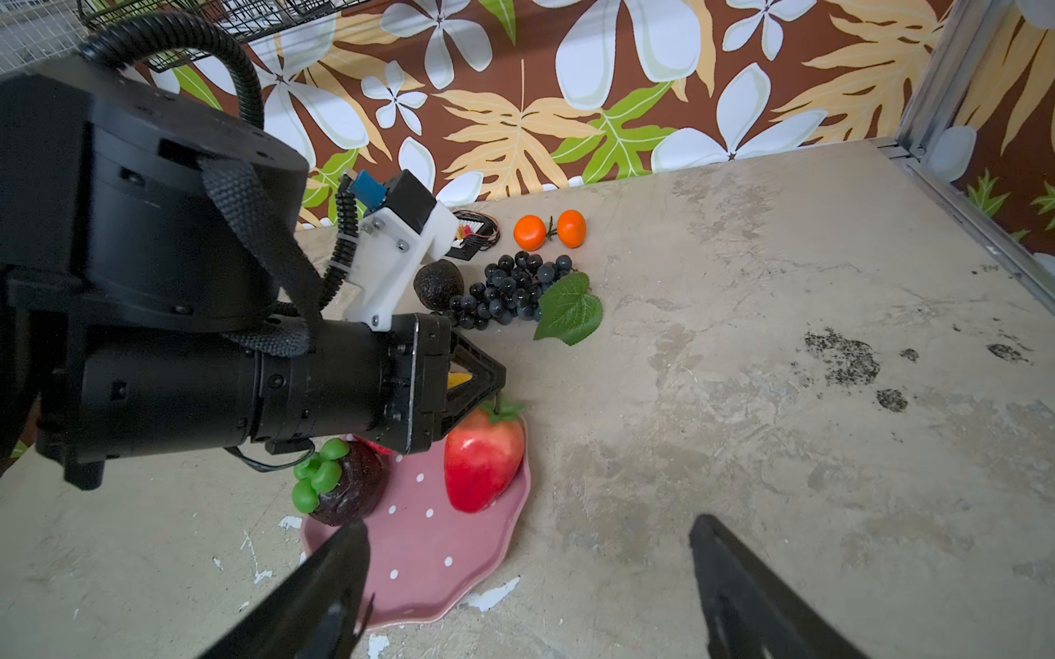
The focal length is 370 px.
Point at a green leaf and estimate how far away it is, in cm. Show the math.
Pixel: (573, 312)
Edge pixels: (565, 343), (576, 272)
Size in pixels = sqrt((576 - 565)^2 + (343 - 272)^2) = 72 px
Actual size ≈ 7.1 cm
Depth = focal length * actual size / size in pixels = 370 * 7.1 / 72 = 36.5 cm
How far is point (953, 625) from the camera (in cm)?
20.3
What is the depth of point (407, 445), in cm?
17.8
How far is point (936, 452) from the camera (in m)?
0.254
